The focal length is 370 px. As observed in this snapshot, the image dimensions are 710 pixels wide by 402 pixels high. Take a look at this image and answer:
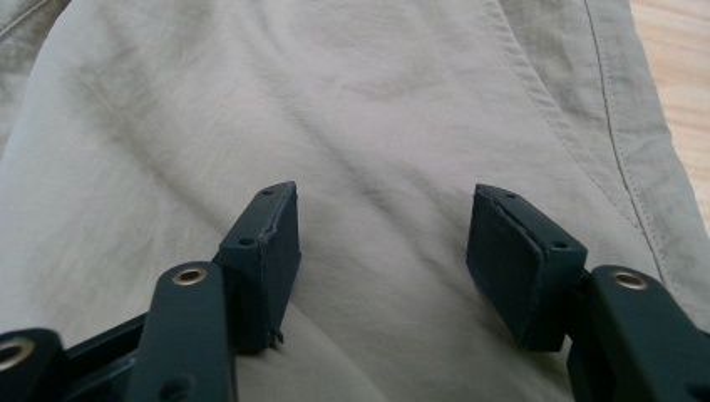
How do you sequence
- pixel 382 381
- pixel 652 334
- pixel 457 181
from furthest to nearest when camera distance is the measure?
1. pixel 457 181
2. pixel 382 381
3. pixel 652 334

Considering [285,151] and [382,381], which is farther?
[285,151]

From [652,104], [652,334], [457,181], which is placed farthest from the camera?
[652,104]

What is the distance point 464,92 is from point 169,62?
0.122 metres

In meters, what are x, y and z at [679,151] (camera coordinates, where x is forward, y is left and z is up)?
(0.131, -0.118, 0.018)

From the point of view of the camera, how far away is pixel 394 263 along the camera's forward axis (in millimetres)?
104

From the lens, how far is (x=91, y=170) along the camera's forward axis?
0.384ft

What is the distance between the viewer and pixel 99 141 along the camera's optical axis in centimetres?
12.5

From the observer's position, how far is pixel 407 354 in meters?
0.092

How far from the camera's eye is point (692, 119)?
0.457 feet

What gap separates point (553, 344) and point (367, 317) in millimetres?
43

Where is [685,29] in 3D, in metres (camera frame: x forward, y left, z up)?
(0.167, -0.153, 0.079)

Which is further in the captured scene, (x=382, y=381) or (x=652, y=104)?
(x=652, y=104)

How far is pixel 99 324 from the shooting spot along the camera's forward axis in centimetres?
9.4

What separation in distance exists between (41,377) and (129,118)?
0.105m

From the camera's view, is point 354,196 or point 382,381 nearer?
point 382,381

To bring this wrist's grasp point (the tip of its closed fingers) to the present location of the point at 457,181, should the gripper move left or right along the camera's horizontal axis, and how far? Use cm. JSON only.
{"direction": "right", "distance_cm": 2.4}

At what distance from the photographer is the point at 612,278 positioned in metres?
0.067

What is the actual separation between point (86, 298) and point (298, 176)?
6.8 centimetres

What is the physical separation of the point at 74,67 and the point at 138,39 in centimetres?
2.7

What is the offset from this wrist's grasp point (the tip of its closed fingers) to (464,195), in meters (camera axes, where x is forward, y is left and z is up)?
(0.000, -0.025, 0.008)

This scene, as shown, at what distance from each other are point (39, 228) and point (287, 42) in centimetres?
11.4

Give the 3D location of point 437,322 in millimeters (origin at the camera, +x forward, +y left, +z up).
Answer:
(95, -22, -32)

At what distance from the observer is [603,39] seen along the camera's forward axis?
157mm

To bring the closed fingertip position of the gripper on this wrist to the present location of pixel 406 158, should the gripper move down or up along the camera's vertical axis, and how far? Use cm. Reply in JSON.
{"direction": "up", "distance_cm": 2.1}

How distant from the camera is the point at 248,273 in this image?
0.074 meters

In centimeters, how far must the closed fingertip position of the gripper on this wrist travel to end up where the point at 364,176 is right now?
1.7
